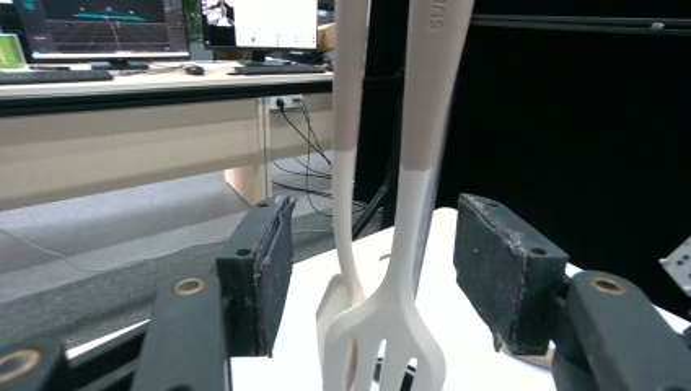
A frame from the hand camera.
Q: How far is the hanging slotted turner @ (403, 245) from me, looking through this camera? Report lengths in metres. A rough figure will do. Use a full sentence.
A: From where the picture was taken, the hanging slotted turner @ (403, 245) is about 0.2 meters away.
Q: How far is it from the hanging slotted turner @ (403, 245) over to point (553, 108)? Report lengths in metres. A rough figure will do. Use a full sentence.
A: The hanging slotted turner @ (403, 245) and point (553, 108) sit about 1.2 meters from each other.
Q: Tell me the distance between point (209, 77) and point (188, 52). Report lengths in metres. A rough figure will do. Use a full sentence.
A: A straight line from point (209, 77) to point (188, 52) would be 0.3 meters long.
